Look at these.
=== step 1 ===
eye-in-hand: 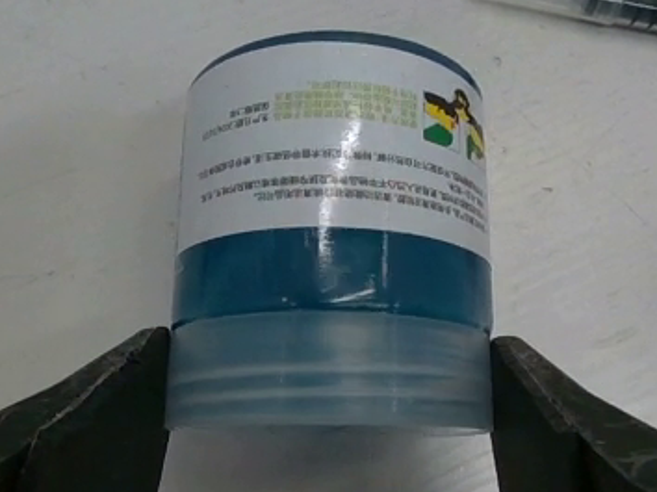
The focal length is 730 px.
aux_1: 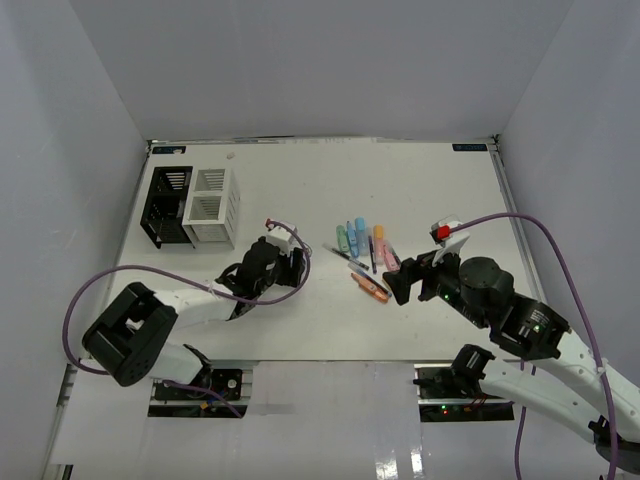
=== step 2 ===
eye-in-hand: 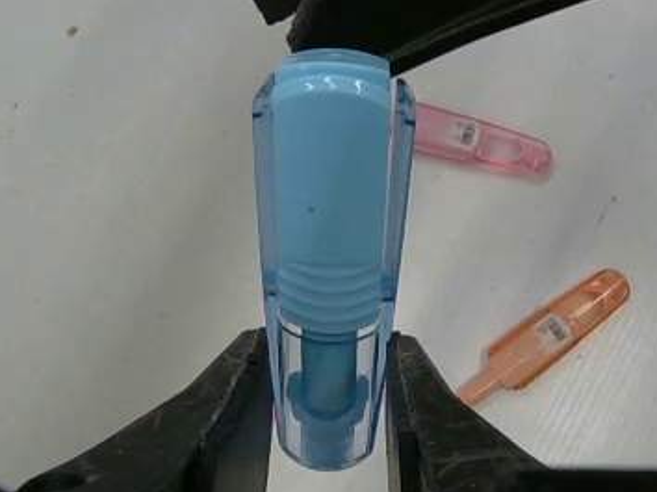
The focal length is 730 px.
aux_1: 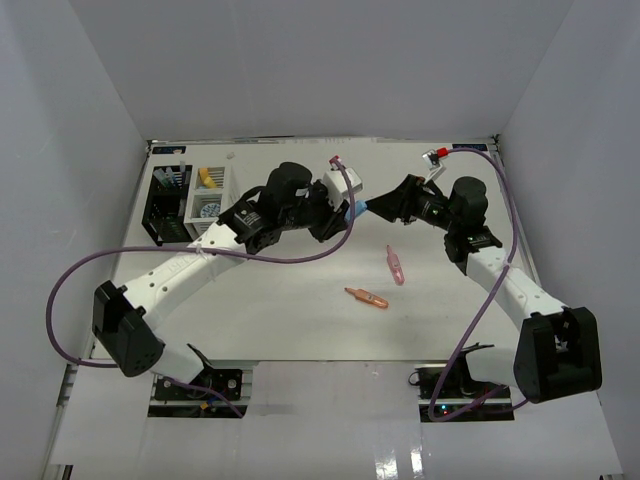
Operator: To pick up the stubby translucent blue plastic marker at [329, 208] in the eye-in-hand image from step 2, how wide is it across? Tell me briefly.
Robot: I'd estimate 26 mm.
